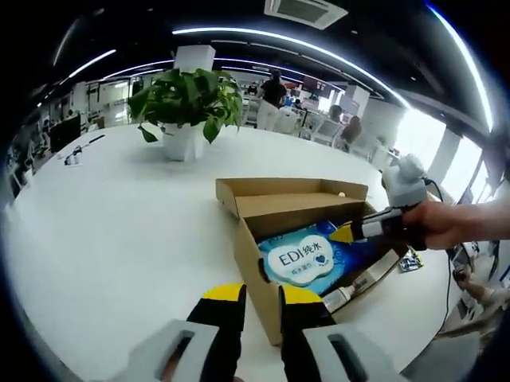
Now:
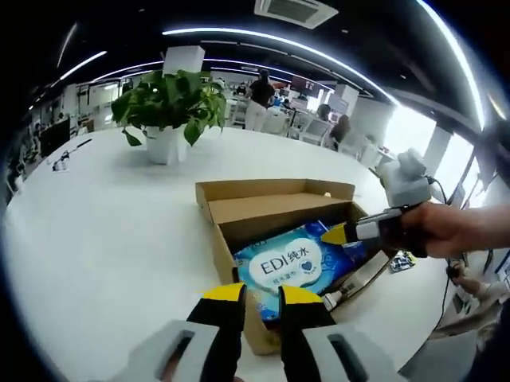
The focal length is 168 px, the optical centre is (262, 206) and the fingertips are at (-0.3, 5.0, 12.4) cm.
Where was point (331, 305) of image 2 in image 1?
[346, 298]
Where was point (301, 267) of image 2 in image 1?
[315, 260]
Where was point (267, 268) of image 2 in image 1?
[285, 260]
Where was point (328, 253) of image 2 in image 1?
[337, 250]
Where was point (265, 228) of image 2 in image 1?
[284, 223]
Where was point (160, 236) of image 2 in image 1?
[179, 231]
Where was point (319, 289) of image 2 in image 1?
[331, 280]
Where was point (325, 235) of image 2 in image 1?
[334, 233]
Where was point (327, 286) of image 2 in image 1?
[339, 278]
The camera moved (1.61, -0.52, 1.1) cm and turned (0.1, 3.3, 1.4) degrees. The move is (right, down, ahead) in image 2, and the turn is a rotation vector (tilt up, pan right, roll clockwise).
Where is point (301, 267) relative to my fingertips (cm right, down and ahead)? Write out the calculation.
Same point in image 1: (315, 260)
Lens distortion: small
Corrected for the turn = (315, 260) rotated by (-0.1, -3.3, -1.4) degrees = (306, 258)
Disparity in y = 258 - 267 = -9 px, too small to triangulate
Estimated depth ≈ 21.9 cm
Right of the camera ≈ 5.4 cm
Down from the camera ≈ 8.5 cm
From the fingertips = (right, down, depth) - fingertips = (5.4, 8.5, 21.9) - (-0.3, 5.0, 12.4) = (5.7, 3.5, 9.5) cm
Between the fingers? no
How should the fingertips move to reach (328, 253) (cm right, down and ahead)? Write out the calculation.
Same point in image 1: (337, 250)
Lens distortion: small
Corrected for the turn = (337, 250) rotated by (-0.1, -3.3, -1.4) degrees = (327, 248)
Disparity in y = 248 - 253 = -5 px, too small to triangulate
Estimated depth ≈ 23.7 cm
Right of the camera ≈ 10.0 cm
Down from the camera ≈ 7.2 cm
From the fingertips = (right, down, depth) - fingertips = (10.0, 7.2, 23.7) - (-0.3, 5.0, 12.4) = (10.3, 2.2, 11.3) cm
Between the fingers? no
